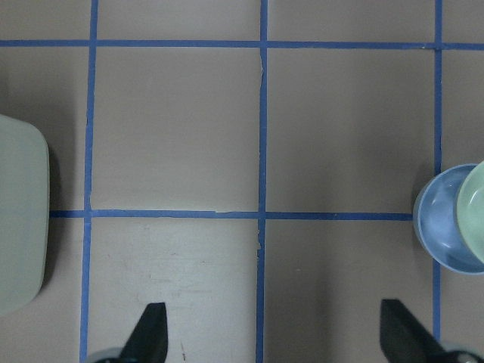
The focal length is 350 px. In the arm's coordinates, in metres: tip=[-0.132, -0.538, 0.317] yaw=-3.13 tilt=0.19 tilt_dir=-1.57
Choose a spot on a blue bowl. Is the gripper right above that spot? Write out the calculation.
Blue bowl: at (435, 227)
Going straight down, the gripper lands at: (255, 243)
Gap right in the picture ≈ 0.245 m
Gap up in the picture ≈ 0.018 m
Picture right, in the arm's axes = (cos(yaw), sin(yaw)) = (cos(-3.13), sin(-3.13)) = (-1.000, -0.012)
Picture up, in the arm's axes = (-sin(yaw), cos(yaw)) = (0.012, -1.000)
Move = gap right × picture right + gap up × picture up = 0.245 × (-1.000, -0.012) + 0.018 × (0.012, -1.000) = (-0.245, -0.021) m
Goal = tip + move = (-0.132, -0.538) + (-0.245, -0.021) = (-0.377, -0.559) m
Distance to move = √((-0.245)² + (-0.021)²) = 0.246 m
Lined up (within 0.02 m)? 0.246 ≥ 0.02, so no
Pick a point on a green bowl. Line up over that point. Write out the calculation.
Green bowl: at (470, 211)
Going straight down, the gripper lands at: (255, 243)
Gap right in the picture ≈ 0.257 m
Gap up in the picture ≈ 0.039 m
Picture right, in the arm's axes = (cos(yaw), sin(yaw)) = (cos(-3.13), sin(-3.13)) = (-1.000, -0.012)
Picture up, in the arm's axes = (-sin(yaw), cos(yaw)) = (0.012, -1.000)
Move = gap right × picture right + gap up × picture up = 0.257 × (-1.000, -0.012) + 0.039 × (0.012, -1.000) = (-0.257, -0.042) m
Goal = tip + move = (-0.132, -0.538) + (-0.257, -0.042) = (-0.389, -0.580) m
Distance to move = √((-0.257)² + (-0.042)²) = 0.260 m
Already lined up (within 0.02 m)? 0.260 ≥ 0.02, so no
